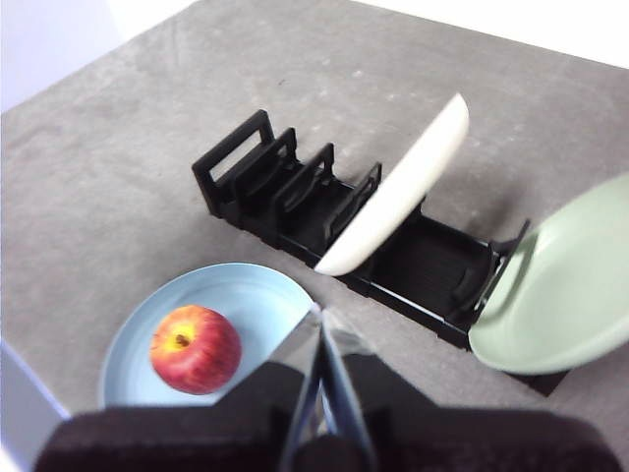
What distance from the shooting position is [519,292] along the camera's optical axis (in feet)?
1.36

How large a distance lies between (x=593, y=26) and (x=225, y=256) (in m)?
0.61

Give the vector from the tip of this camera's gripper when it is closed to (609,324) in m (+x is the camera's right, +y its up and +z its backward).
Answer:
(0.165, -0.026, -0.121)

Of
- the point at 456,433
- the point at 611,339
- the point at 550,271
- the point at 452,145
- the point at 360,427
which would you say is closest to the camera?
the point at 456,433

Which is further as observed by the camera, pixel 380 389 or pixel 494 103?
pixel 494 103

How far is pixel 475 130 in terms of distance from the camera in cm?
59.0

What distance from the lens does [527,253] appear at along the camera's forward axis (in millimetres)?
432

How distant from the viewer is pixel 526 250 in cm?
43.2

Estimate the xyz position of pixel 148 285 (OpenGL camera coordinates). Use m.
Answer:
(-0.186, -0.055, -0.478)

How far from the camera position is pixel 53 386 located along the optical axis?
0.41 m

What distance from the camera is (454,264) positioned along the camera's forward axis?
459 millimetres

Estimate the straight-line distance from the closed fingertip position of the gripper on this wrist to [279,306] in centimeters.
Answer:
31.2

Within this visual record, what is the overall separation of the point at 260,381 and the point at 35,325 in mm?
469

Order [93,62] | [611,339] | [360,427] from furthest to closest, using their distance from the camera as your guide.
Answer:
1. [93,62]
2. [611,339]
3. [360,427]

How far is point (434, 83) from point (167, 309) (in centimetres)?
49.1

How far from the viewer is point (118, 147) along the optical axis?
62.8 centimetres

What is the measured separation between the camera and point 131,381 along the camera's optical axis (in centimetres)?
40.3

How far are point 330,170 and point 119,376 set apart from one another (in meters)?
0.30

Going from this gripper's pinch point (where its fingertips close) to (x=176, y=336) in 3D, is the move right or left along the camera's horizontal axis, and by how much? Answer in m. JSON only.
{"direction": "left", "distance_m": 0.119}

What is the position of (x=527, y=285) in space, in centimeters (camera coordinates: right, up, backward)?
(19.1, -4.8, -41.5)

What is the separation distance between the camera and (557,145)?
559 mm

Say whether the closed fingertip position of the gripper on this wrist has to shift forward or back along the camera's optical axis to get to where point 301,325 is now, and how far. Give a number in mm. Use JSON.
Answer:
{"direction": "back", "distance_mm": 17}

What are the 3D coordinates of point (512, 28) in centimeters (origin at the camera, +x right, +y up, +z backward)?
(30.3, 33.0, -71.0)

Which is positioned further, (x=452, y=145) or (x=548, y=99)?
(x=548, y=99)

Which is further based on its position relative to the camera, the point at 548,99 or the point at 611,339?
the point at 548,99

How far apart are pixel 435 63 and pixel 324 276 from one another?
0.42 m

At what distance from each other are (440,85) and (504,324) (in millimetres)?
403
